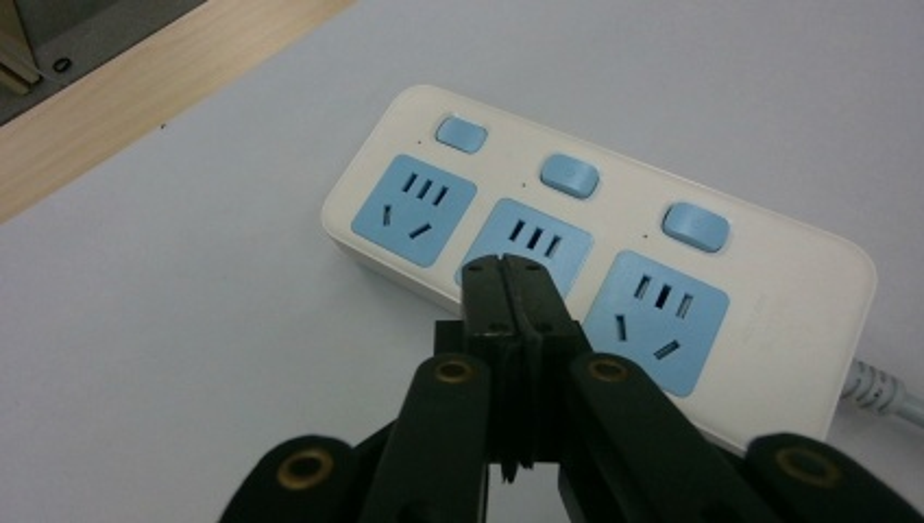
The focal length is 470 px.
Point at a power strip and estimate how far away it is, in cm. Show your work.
Location: (718, 290)
Edges: (342, 176), (845, 366)
Size in pixels = √((845 - 342)² + (366 - 176)²) = 538 px
Physical size ≈ 16.6 cm
Distance = focal length × physical size / size in pixels = 470 × 16.6 / 538 = 14.5 cm
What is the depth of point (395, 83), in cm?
22.5
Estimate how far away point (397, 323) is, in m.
0.181
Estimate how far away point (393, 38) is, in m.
0.236
